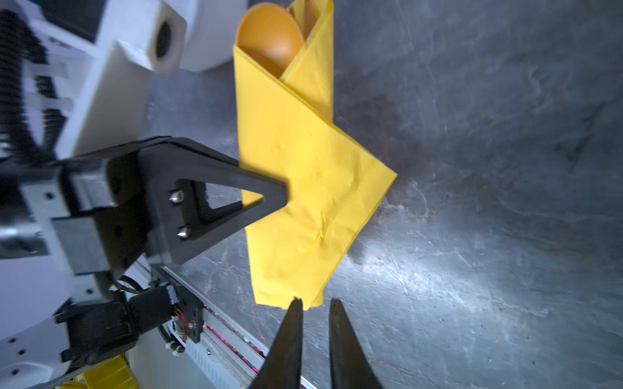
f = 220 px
From the lens, the spot at (454, 299) is about 156 millimeters away.
Of the spot at (71, 279) and the spot at (385, 118), the shallower in depth is the spot at (71, 279).
The z-distance from the camera to the spot at (488, 231) is 142 millimeters.
Measured from the camera, the farther of the spot at (138, 234) and the spot at (359, 303) is the spot at (359, 303).
Looking through the camera, the spot at (524, 62) is about 128 millimeters away.
The real-world distance between the spot at (138, 234) and the spot at (454, 299) is approximately 206 millimeters.
